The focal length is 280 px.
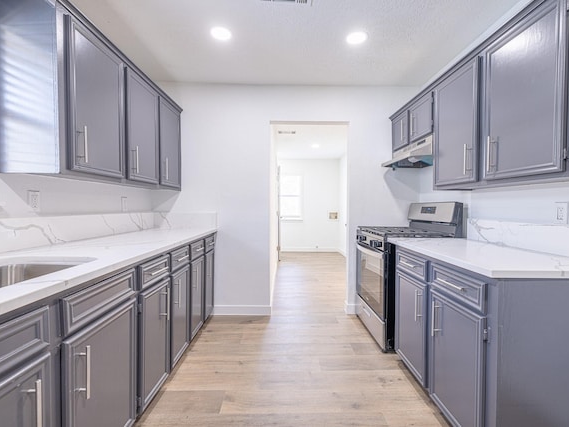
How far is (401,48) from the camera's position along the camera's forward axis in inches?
94.0

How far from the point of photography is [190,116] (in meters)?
3.15

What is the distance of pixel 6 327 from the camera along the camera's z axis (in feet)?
2.71

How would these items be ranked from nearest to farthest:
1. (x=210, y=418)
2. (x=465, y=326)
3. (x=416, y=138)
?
(x=465, y=326)
(x=210, y=418)
(x=416, y=138)

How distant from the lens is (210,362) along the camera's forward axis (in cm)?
224

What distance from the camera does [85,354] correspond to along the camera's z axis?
1128mm

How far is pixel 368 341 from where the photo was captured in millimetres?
2536

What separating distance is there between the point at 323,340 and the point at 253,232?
4.37 ft

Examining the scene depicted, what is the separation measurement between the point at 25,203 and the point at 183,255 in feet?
3.17

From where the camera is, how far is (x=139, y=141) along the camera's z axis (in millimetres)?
2291

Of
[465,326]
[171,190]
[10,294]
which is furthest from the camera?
[171,190]

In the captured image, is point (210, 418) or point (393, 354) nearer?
point (210, 418)

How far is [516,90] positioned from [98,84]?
7.88ft

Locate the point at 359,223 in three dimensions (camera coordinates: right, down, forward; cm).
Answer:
(85, 11, 317)

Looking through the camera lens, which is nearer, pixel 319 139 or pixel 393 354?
pixel 393 354

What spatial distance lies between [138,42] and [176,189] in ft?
4.45

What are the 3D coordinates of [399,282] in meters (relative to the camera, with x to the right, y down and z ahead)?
(0.89, 0.53, 2.15)

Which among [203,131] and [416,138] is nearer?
[416,138]

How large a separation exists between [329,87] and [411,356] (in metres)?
2.72

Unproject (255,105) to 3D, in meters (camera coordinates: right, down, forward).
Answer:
(-0.31, -1.20, 3.16)

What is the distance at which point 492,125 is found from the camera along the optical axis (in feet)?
5.37

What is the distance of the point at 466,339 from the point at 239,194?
2445 mm

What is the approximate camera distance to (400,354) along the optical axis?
84.0 inches
